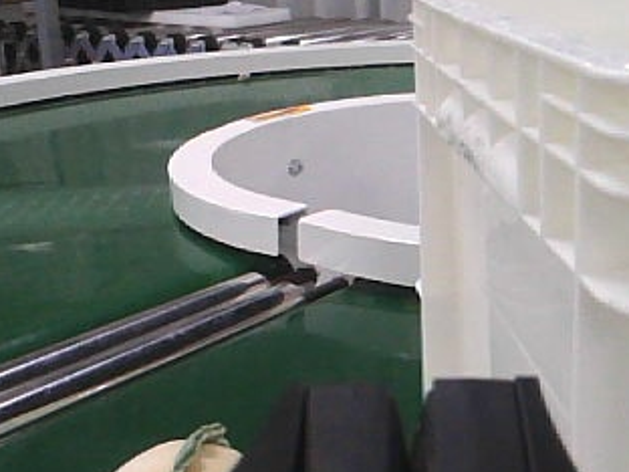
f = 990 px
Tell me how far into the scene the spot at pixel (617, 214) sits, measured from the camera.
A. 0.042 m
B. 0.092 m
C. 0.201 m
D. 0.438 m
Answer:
C
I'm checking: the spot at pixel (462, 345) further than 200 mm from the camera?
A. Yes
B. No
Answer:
A
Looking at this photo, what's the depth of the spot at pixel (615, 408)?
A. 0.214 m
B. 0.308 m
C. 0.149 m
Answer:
A
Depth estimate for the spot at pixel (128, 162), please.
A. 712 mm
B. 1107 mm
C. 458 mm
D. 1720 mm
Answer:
B
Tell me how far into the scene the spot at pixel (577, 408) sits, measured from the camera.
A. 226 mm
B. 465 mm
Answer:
A
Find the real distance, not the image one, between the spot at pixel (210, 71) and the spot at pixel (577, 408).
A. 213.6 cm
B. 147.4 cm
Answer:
B
